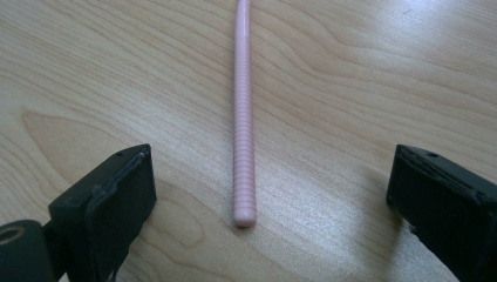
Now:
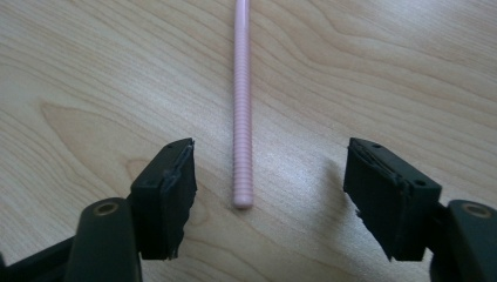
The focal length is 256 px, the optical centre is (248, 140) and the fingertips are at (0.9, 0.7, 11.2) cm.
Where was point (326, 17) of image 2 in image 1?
[328, 29]
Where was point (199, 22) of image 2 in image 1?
[199, 34]
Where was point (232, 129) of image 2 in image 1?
[232, 139]
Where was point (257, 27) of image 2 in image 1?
[257, 38]
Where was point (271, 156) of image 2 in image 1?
[276, 168]
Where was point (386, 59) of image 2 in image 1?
[392, 69]
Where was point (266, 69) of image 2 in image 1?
[268, 79]
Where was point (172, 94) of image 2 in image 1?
[167, 103]
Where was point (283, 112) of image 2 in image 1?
[287, 121]
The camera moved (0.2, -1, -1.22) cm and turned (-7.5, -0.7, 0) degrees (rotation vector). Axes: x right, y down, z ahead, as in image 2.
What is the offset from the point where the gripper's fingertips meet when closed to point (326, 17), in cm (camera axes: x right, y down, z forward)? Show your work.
Same point in image 1: (328, 29)
Lens distortion: small
With the camera's turn undone = (328, 29) rotated by (7.5, 0.7, 0) degrees = (337, -14)
Shift in y = -14 − 17 = -31 px
Pixels from centre = -14 − 140 = -154 px
Depth = (focal length × move down − pixels from centre × move ahead) / shift = (256 × (-1) − (-154) × (-1.22)) / (-31) = (-256 − 187.88) / (-31) = -443.88 / (-31) = 14.3 cm
Right of the camera = (x − centre x) × depth / focal length = (326 − 248) × 14.3 / 256 = 4.4 cm
Down from the camera = (y − centre y) × depth / focal length = (17 − 140) × 14.3 / 256 = -6.9 cm
Offset = (right, down, depth) − fingertips = (4.4, -6.9, 14.3) − (0.9, 0.7, 11.2) = (3.5, -7.6, 3.1) cm
If I closed now, would that point be between the fingertips? no
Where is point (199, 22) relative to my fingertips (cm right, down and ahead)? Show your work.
Same point in image 1: (199, 34)
Lens distortion: small
With the camera's turn undone = (199, 34) rotated by (7.5, 0.7, 0) degrees = (199, -7)
Shift in y = -7 − 22 = -29 px
Pixels from centre = -7 − 140 = -147 px
Depth = (focal length × move down − pixels from centre × move ahead) / shift = (256 × (-1) − (-147) × (-1.22)) / (-29) = (-256 − 179.34) / (-29) = -435.34 / (-29) = 15.0 cm
Right of the camera = (x − centre x) × depth / focal length = (199 − 248) × 15.0 / 256 = -2.9 cm
Down from the camera = (y − centre y) × depth / focal length = (22 − 140) × 15.0 / 256 = -6.9 cm
Offset = (right, down, depth) − fingertips = (-2.9, -6.9, 15.0) − (0.9, 0.7, 11.2) = (-3.8, -7.6, 3.8) cm
If I closed now, would that point be between the fingertips? no
